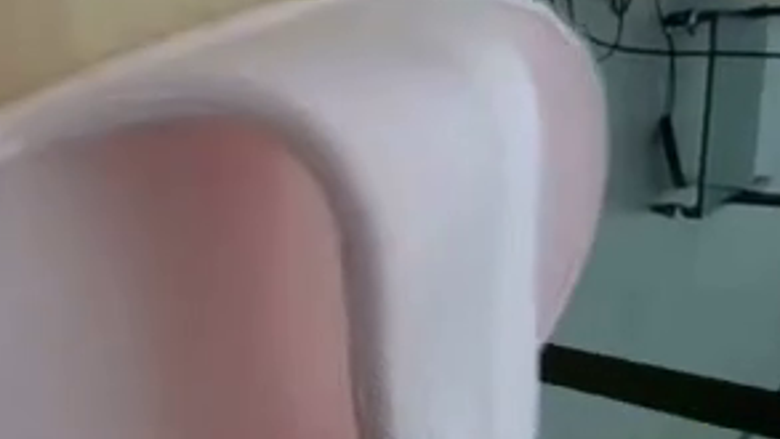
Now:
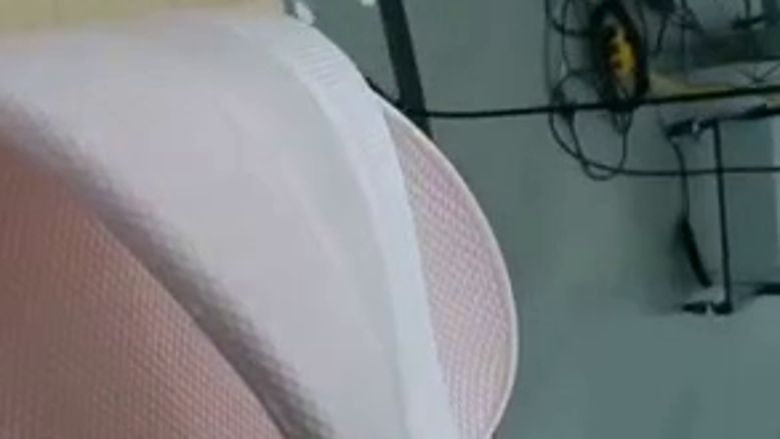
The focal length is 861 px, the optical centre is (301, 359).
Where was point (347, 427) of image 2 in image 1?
moved
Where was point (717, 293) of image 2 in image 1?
[689, 196]
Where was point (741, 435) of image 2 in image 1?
[687, 342]
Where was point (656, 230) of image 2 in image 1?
[639, 122]
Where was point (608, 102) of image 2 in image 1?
out of view
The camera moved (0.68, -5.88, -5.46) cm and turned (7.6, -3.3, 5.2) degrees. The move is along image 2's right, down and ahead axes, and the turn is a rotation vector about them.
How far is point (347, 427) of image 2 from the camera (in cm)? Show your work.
In image 1: it moved, so can't triangulate
Depth by eye ≈ 7.4 cm
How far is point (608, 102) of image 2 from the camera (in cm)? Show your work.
In image 1: out of view, so can't triangulate
Depth by eye ≈ 211.5 cm
